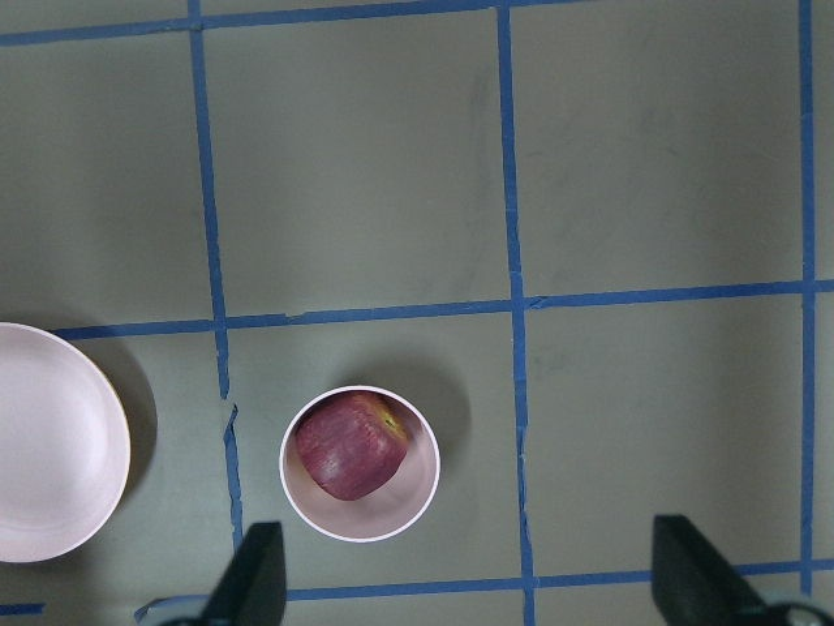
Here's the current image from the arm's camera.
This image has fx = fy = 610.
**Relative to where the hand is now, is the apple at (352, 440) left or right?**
left

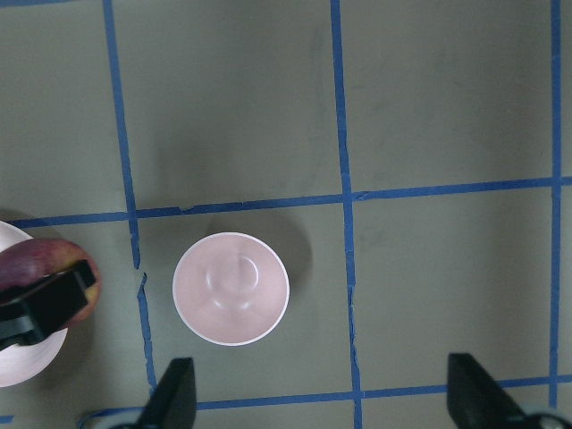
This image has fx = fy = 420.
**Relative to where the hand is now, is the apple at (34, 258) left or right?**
left

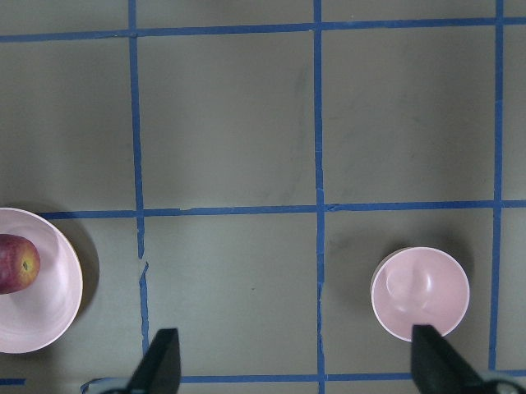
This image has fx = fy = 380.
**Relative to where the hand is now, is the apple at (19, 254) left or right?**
left

